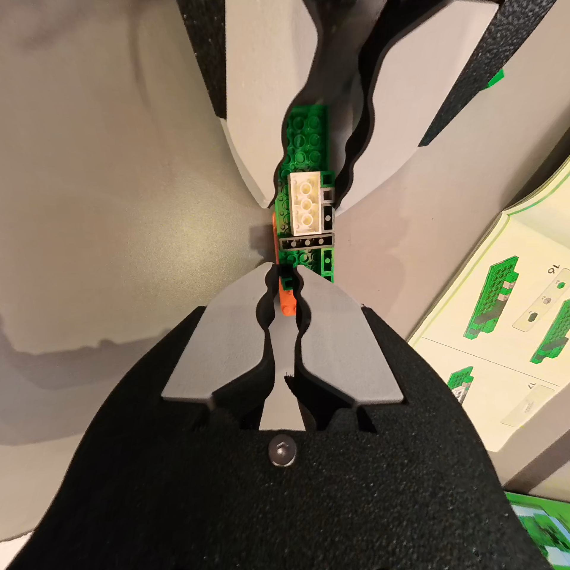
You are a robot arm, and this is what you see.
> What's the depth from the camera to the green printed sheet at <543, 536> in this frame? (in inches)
10.2 inches
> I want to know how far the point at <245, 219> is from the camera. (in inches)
5.9 inches
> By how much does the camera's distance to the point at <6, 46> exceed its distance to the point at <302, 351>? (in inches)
1.4 inches
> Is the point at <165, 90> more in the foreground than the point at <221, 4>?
no
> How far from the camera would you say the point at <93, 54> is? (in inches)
4.5 inches
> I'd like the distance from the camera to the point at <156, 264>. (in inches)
6.2 inches
